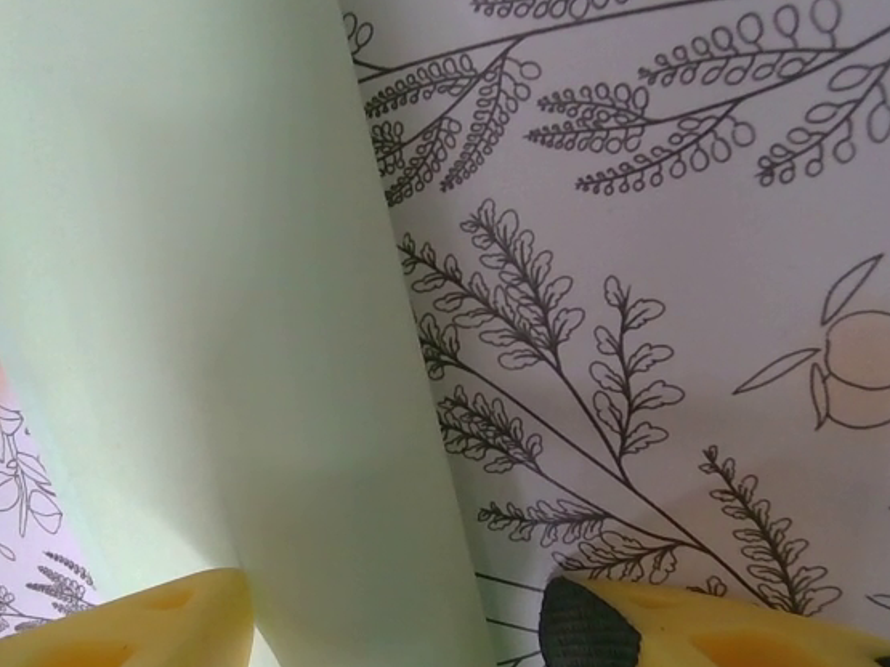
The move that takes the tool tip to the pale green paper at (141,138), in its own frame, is 3.9 cm to the left, 6.2 cm up and 2.3 cm forward.
